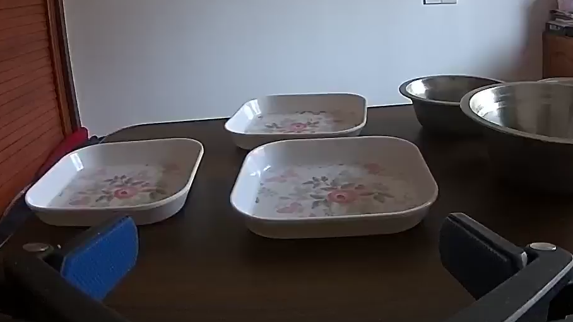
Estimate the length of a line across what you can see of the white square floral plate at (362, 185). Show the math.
Actual span ≈ 15.5 cm
Opposite edges: (232, 192), (435, 182)
Span in pixels = sqrt((435 - 232)^2 + (192 - 182)^2) = 203 px
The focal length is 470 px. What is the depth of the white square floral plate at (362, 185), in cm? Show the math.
Depth = focal length * actual span / span in pixels = 470 * 15.5 / 203 = 35.9 cm
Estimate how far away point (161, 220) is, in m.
0.346
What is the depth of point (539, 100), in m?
0.417
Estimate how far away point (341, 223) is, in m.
0.298
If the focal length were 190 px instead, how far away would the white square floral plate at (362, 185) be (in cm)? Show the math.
Depth = focal length * actual span / span in pixels = 190 * 15.5 / 203 = 14.5 cm
